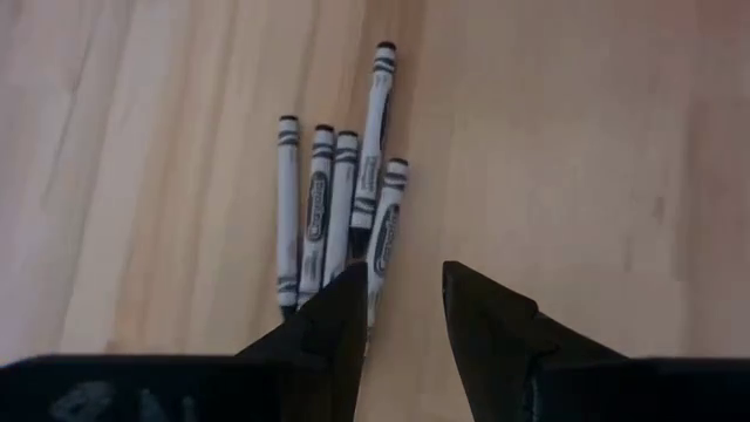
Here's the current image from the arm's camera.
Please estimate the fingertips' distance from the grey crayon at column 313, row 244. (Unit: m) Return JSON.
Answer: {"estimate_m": 0.056}
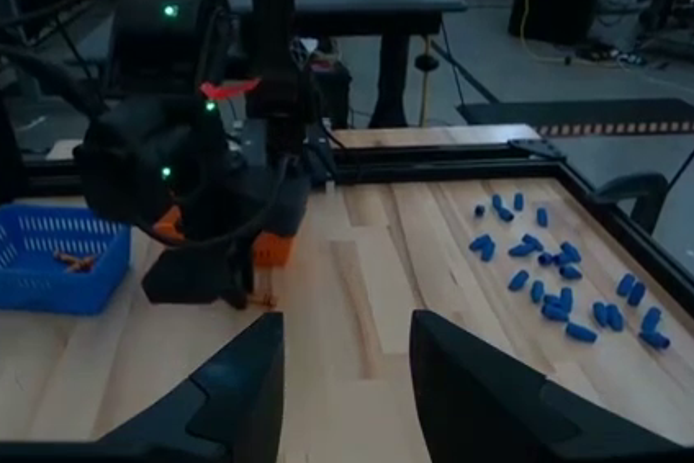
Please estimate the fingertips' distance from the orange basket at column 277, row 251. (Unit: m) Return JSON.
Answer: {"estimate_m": 0.444}
